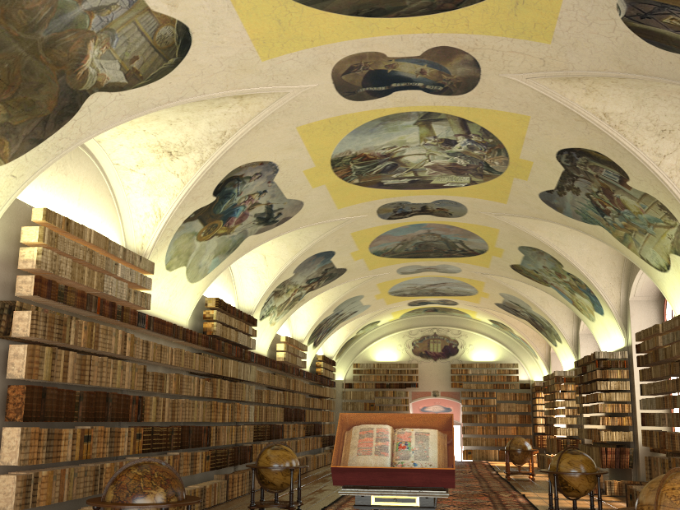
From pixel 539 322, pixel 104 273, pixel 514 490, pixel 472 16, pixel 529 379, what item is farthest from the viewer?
pixel 529 379

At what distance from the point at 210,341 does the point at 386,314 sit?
65.5 feet

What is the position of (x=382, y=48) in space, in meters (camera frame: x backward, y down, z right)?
(-11.29, -3.16, 0.66)

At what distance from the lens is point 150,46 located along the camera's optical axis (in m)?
9.77

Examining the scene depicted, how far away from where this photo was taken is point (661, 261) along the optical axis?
15.2 meters

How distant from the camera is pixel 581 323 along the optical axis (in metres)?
27.4

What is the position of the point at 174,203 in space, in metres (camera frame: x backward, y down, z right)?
(-13.90, -0.97, -3.14)

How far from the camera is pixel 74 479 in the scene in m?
10.8

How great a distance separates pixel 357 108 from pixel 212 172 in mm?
2963

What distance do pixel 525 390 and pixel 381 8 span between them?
99.0ft

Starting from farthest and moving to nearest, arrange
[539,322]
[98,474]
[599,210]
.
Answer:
[539,322], [599,210], [98,474]

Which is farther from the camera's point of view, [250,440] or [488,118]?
[250,440]

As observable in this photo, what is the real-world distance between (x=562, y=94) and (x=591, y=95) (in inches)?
18.0

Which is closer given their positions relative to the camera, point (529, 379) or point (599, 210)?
point (599, 210)

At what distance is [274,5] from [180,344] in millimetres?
9253

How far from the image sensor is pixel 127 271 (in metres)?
12.9

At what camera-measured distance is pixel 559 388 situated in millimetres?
27403

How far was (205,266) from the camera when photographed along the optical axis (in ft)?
55.5

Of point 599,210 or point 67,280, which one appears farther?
point 599,210

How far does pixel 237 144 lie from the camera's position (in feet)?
43.7

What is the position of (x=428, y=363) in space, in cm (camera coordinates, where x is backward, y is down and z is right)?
(-3810, 573, 466)

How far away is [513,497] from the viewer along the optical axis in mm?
18238

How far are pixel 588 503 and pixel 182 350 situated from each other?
10.2 metres
